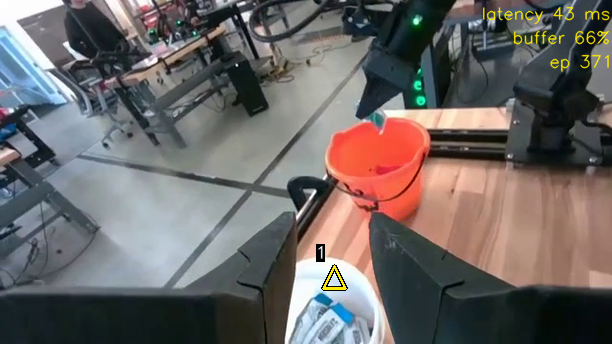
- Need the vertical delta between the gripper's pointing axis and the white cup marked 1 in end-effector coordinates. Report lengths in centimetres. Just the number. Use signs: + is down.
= 20.1
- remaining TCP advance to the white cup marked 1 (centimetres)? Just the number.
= 22.8
